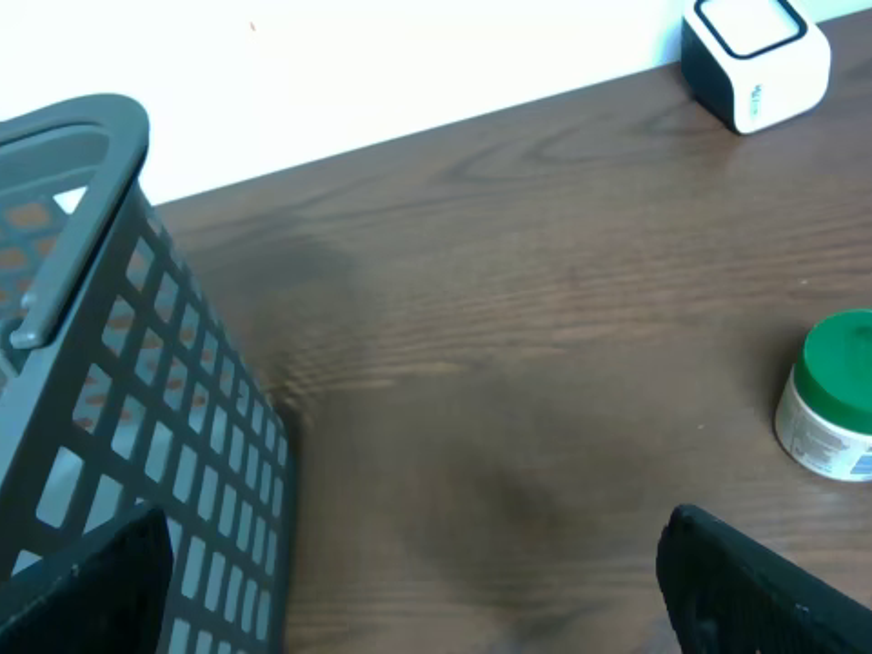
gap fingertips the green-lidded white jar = 30.6 cm
